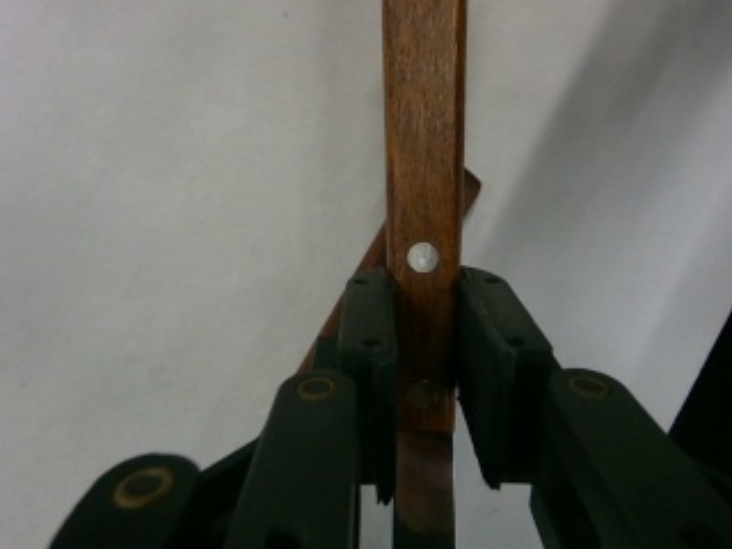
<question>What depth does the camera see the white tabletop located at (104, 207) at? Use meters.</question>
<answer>0.119 meters.</answer>
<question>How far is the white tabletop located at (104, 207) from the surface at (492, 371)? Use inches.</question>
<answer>3.9 inches.</answer>
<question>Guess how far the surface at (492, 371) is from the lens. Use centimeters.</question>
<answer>7.1 centimeters.</answer>
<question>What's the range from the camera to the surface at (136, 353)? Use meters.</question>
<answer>0.121 meters.</answer>
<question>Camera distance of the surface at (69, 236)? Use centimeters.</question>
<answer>11.9 centimeters.</answer>
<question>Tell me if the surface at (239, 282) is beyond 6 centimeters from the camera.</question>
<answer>Yes.</answer>
